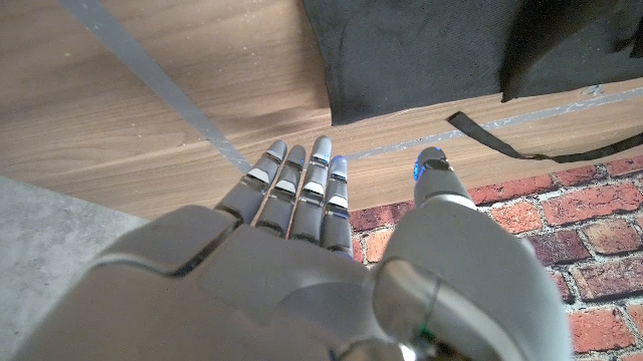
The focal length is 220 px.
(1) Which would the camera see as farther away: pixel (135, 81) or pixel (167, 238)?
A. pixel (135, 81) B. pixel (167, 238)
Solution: A. pixel (135, 81)
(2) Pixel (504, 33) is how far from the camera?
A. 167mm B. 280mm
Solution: A. 167mm
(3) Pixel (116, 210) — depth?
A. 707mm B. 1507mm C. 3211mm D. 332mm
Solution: D. 332mm
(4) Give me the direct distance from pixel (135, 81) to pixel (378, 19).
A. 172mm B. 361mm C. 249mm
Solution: A. 172mm
